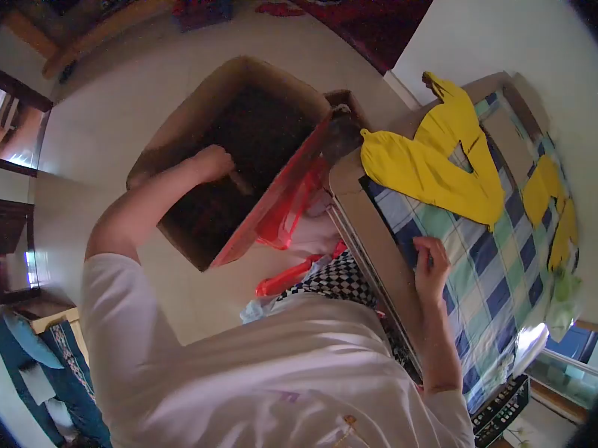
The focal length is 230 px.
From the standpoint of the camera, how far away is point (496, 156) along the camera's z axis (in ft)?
1.283

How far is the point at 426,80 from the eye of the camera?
438 millimetres

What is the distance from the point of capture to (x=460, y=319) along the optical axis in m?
0.379

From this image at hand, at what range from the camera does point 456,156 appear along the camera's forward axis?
0.392 meters

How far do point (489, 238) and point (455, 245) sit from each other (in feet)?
0.393

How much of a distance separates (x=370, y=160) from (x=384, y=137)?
0.057 meters

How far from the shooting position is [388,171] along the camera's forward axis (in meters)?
0.380

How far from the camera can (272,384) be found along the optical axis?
0.592ft

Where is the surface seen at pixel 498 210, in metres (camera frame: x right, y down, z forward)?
(0.468, -0.031, 0.387)

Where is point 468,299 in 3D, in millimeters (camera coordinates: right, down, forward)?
(374, 166, 383)

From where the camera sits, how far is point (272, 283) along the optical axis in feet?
3.284

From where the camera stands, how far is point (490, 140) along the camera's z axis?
0.395m

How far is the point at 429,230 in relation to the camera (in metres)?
0.382

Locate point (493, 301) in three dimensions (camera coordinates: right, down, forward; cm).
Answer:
(47.5, 18.8, 38.4)

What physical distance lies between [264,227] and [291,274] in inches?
17.07

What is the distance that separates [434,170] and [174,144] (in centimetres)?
50.3

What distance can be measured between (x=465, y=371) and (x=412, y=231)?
1.406ft

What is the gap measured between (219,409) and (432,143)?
1.720 feet
